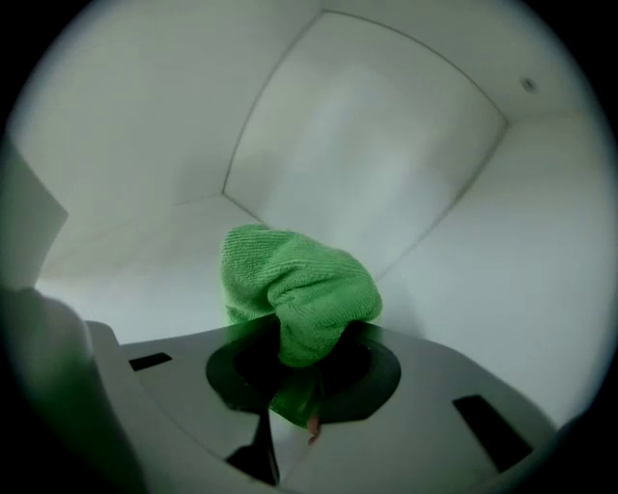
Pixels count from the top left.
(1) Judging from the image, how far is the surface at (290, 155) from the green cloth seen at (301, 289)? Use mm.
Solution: 157 millimeters
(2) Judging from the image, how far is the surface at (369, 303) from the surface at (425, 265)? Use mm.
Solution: 84 millimeters
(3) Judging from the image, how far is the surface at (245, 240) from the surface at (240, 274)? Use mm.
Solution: 19 millimeters
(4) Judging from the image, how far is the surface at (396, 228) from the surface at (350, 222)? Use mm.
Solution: 56 millimeters
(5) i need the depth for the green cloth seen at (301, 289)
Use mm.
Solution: 77 millimeters
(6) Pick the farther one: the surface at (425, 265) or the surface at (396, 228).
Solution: The surface at (396, 228)
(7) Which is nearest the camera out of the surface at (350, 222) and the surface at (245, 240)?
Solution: The surface at (245, 240)
